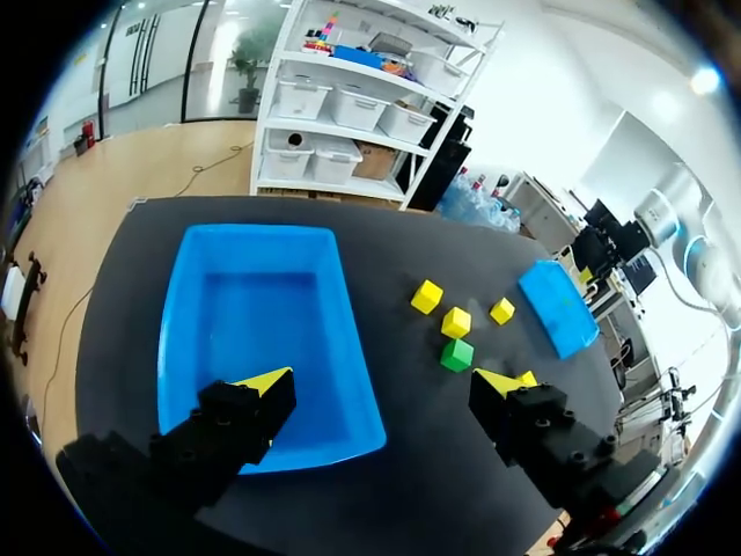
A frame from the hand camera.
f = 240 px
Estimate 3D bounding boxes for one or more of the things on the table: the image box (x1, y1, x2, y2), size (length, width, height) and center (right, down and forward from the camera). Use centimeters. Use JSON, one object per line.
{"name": "green cube", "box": [441, 339, 474, 373], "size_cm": [3.9, 3.2, 2.8], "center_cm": [11.0, 10.3, 29.3]}
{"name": "yellow cube", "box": [411, 280, 443, 315], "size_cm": [3.4, 3.0, 2.9], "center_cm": [7.8, 2.9, 33.8]}

